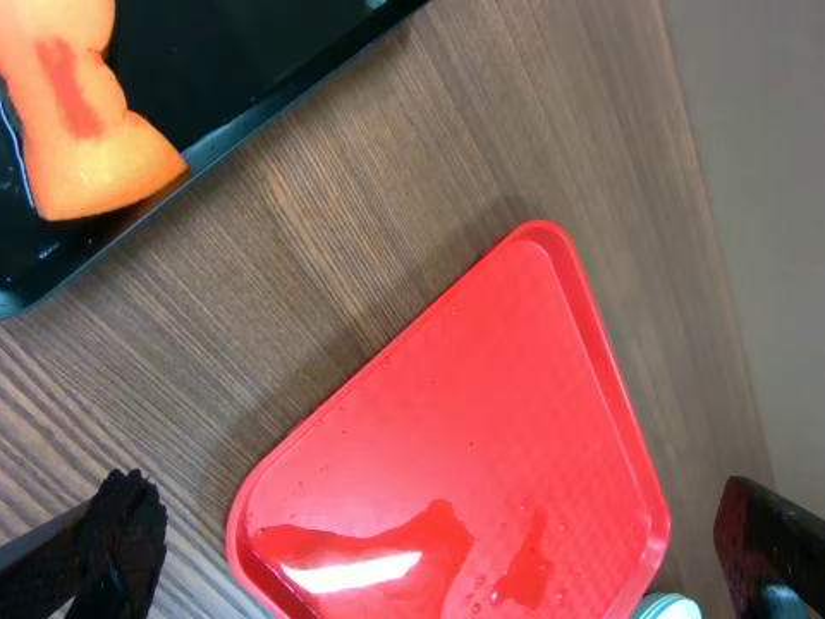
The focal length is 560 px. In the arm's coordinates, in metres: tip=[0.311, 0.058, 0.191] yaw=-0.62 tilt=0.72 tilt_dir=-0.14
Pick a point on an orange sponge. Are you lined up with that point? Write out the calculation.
Orange sponge: pixel (69, 104)
Where the gripper would land if lowered straight down: (161, 329)
Error right in the image ~ -0.033 m
Error up in the image ~ 0.089 m
Image right, in the arm's axes = (cos(yaw), sin(yaw)) = (cos(-0.62), sin(-0.62)) = (0.814, -0.581)
Image up, in the arm's axes = (-sin(yaw), cos(yaw)) = (0.581, 0.814)
Move = error right * image right + error up * image up = -0.033 * (0.814, -0.581) + 0.089 * (0.581, 0.814) = (0.025, 0.092) m
Target = tip + move = (0.311, 0.058) + (0.025, 0.092) = (0.336, 0.150) m
Length of the move = sqrt(0.025**2 + 0.092**2) = 0.095 m
Lined up (within 0.02 m)? 0.095 >= 0.02, so no
